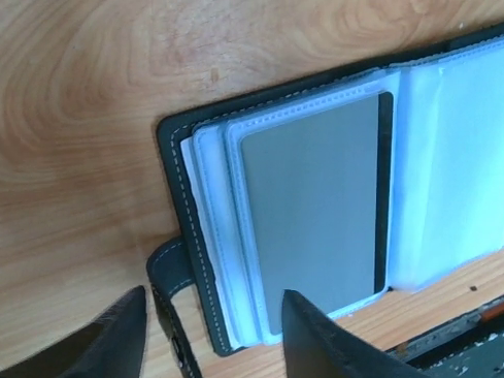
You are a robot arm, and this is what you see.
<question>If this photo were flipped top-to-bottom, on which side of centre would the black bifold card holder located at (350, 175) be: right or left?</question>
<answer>right</answer>
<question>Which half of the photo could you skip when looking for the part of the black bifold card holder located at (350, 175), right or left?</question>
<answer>left</answer>
